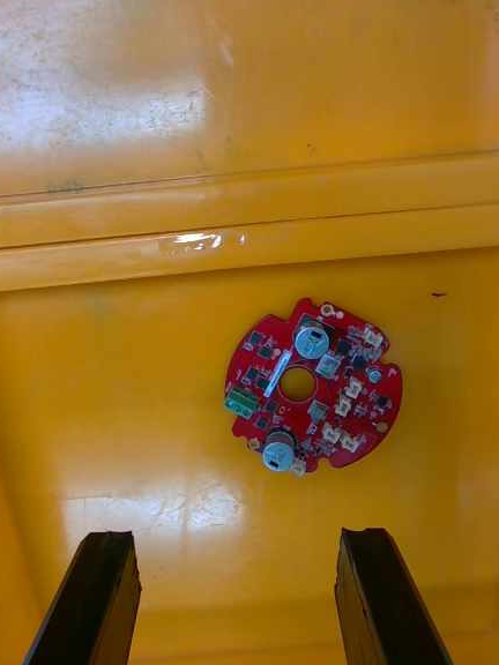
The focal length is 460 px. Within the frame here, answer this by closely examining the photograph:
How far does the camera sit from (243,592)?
293 millimetres

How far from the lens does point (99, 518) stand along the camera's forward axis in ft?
0.899

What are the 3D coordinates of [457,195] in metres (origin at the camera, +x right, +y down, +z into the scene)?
(0.073, -0.048, 0.160)

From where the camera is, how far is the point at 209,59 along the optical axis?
202 millimetres

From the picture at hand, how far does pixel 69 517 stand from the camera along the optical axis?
0.274 metres

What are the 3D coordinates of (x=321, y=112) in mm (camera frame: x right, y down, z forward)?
(34, -102, 210)

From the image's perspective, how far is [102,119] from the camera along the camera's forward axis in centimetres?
20.8

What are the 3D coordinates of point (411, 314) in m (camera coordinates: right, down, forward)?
(0.085, -0.009, 0.239)

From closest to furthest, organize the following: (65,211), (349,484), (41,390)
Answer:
1. (65,211)
2. (41,390)
3. (349,484)

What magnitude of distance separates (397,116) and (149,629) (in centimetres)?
34.3

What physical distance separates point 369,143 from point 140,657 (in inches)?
13.89

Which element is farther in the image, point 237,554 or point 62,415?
point 237,554

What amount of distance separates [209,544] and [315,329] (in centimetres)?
15.8

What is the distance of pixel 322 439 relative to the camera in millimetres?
244

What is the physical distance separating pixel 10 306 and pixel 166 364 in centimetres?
8.6

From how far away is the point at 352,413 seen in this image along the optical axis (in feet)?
0.784

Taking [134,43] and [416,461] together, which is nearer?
[134,43]

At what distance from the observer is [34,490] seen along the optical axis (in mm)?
267

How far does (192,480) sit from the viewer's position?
26.7cm

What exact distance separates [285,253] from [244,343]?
84 mm

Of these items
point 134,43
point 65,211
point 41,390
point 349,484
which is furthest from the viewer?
point 349,484

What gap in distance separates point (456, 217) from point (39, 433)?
237 millimetres

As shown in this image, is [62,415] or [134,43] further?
[62,415]
